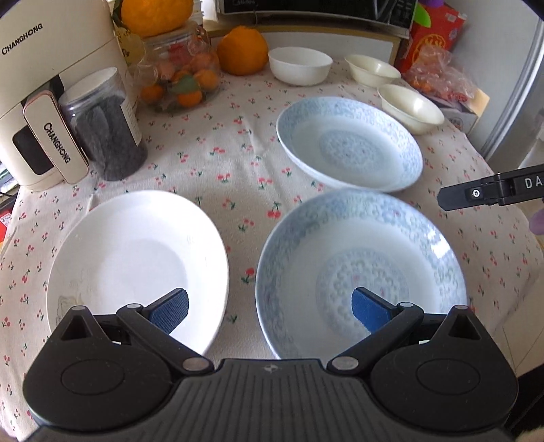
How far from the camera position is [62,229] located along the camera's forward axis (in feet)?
0.723

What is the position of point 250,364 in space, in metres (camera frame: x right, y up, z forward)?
(-0.005, -0.035, 0.060)

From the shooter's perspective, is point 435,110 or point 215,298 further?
point 435,110

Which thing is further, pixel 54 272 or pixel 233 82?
pixel 233 82

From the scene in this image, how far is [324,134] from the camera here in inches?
11.63

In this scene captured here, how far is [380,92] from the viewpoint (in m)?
0.320

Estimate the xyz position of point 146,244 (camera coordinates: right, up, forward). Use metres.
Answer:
(-0.111, -0.012, 0.210)

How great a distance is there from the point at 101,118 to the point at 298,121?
0.757 feet

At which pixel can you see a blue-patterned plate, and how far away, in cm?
(360,258), 20.6 cm

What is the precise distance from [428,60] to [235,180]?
782 millimetres

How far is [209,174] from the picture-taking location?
0.260 metres

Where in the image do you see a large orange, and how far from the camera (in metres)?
[242,49], 0.347 metres

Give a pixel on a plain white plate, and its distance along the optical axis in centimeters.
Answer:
(136, 258), 20.2 centimeters

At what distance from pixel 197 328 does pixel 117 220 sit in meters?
0.129

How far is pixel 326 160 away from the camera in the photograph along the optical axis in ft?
0.881

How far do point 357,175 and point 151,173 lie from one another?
9.03 inches

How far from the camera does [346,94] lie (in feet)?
1.221

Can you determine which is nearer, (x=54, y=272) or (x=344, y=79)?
(x=54, y=272)

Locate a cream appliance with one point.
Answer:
(37,102)

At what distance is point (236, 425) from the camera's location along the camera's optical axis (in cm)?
3.9

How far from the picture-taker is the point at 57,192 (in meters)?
0.249
